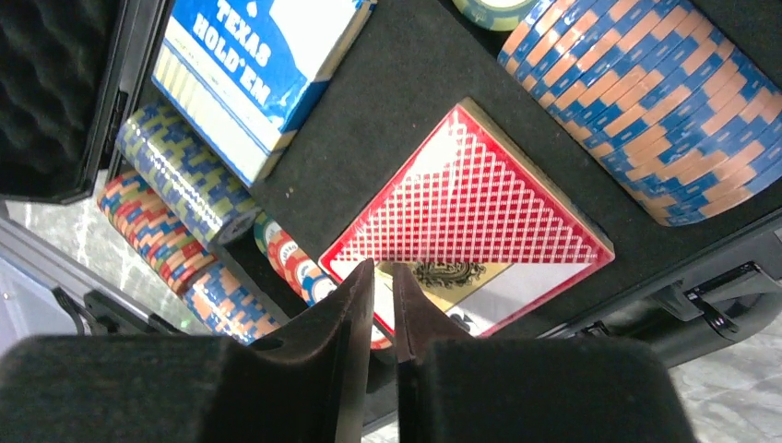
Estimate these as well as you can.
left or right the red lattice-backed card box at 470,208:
right
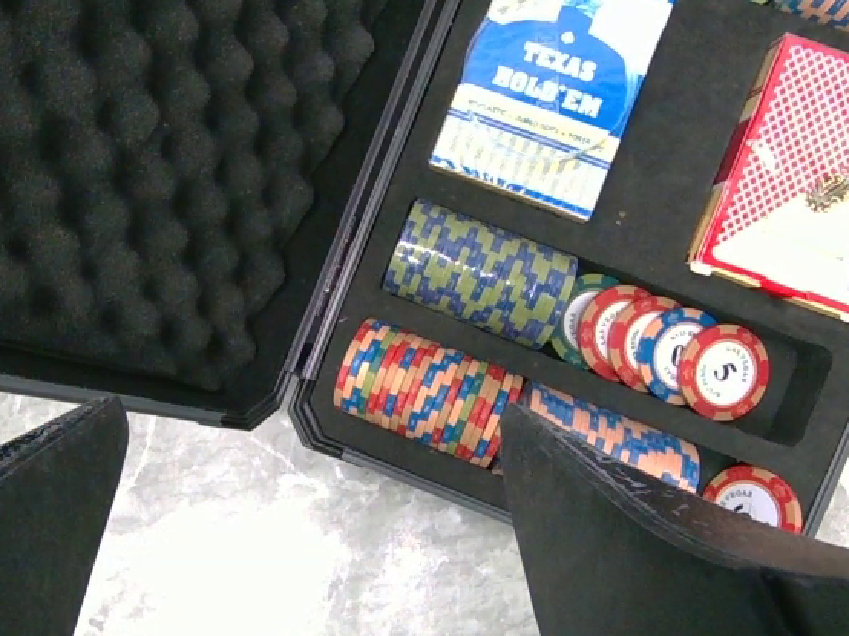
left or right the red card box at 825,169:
right
